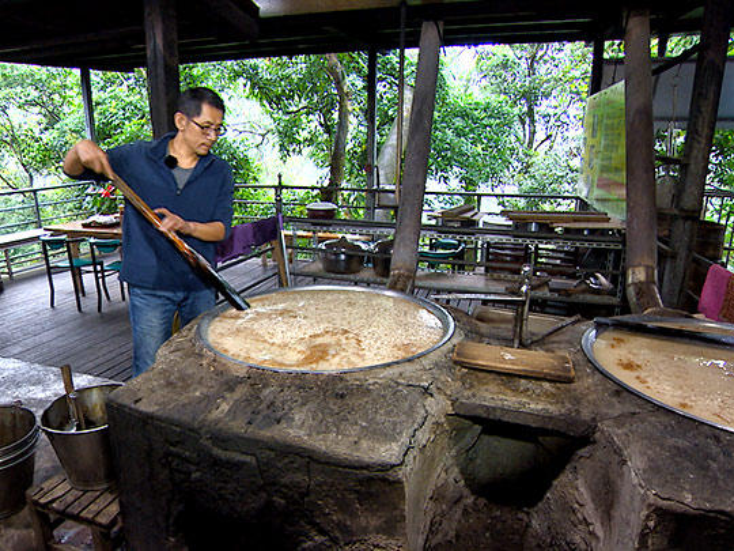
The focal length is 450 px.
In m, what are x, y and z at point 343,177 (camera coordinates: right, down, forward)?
(-0.66, -2.61, 11.87)

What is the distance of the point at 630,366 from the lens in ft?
6.19

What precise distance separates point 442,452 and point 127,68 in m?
9.39

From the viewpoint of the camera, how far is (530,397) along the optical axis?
5.42ft

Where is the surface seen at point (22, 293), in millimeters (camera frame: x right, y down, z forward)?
(-5095, 262, 6348)

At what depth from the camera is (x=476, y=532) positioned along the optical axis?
6.22ft

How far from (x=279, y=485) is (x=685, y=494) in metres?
1.15

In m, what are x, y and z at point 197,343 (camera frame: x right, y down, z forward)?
(-0.77, 0.31, 1.99)

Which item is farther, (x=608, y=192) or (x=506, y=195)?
(x=506, y=195)

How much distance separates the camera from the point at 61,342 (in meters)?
4.70

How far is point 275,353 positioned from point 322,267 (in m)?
2.95

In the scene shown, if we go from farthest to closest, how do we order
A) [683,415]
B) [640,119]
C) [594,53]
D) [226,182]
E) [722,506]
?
1. [594,53]
2. [640,119]
3. [226,182]
4. [683,415]
5. [722,506]

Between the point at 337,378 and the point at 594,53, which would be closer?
the point at 337,378

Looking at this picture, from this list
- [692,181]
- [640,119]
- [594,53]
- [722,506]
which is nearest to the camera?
[722,506]

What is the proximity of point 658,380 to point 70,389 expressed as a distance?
103 inches

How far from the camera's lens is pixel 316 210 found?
17.5 ft

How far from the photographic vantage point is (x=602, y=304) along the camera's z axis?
13.1 feet

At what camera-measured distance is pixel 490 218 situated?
648 centimetres

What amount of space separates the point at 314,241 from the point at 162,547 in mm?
4495

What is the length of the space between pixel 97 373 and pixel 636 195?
4667 mm

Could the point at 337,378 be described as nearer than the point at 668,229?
Yes

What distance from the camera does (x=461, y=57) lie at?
15.1 meters

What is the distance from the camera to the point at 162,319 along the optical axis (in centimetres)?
260
